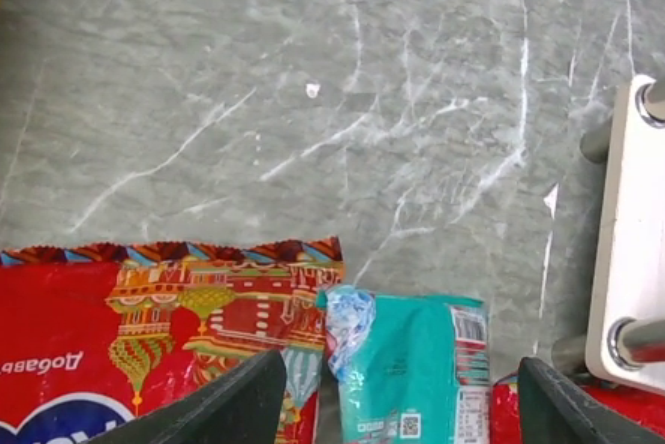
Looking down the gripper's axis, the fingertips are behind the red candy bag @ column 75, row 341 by 5.2 cm.
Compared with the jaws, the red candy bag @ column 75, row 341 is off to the left.
